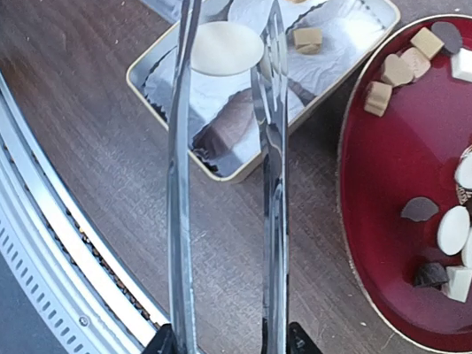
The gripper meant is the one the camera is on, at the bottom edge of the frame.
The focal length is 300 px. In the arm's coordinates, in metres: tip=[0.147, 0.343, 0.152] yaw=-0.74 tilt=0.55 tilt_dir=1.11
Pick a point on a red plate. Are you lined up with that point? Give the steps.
Red plate: at (399, 156)
Going straight down, the gripper lands at: (259, 264)
Offset right in the image ≈ 0.117 m
Offset up in the image ≈ 0.082 m
Image right, in the arm's axes = (cos(yaw), sin(yaw)) = (cos(-0.74), sin(-0.74)) = (0.738, -0.674)
Image up, in the arm's axes = (-sin(yaw), cos(yaw)) = (0.674, 0.738)
Move = offset right * image right + offset up * image up = 0.117 * (0.738, -0.674) + 0.082 * (0.674, 0.738) = (0.142, -0.018) m
New position = tip + move = (0.147, 0.343) + (0.142, -0.018) = (0.289, 0.325) m
Length of the move = sqrt(0.142^2 + (-0.018)^2) = 0.143 m
Lined up (within 0.02 m)? 0.143 >= 0.02, so no
